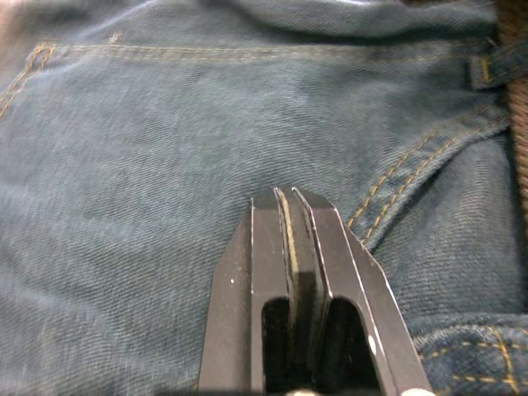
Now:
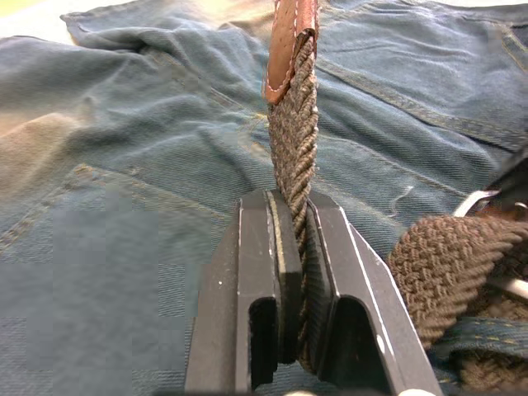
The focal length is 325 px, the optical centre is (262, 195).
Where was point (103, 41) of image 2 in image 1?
out of view
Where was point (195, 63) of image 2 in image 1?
out of view
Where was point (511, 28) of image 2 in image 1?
out of view
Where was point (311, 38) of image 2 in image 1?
moved
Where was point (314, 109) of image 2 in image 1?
moved
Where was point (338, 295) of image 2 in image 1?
on the gripper
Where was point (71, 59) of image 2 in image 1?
out of view
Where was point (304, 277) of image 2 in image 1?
on the gripper
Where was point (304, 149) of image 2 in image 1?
moved
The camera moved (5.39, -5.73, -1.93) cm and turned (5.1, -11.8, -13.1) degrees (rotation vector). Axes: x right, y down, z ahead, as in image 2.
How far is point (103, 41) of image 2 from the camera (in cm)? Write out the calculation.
Same point in image 1: out of view, so can't triangulate
Depth ≈ 29.9 cm
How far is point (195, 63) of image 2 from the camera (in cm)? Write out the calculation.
Same point in image 1: out of view, so can't triangulate
Depth ≈ 25.9 cm
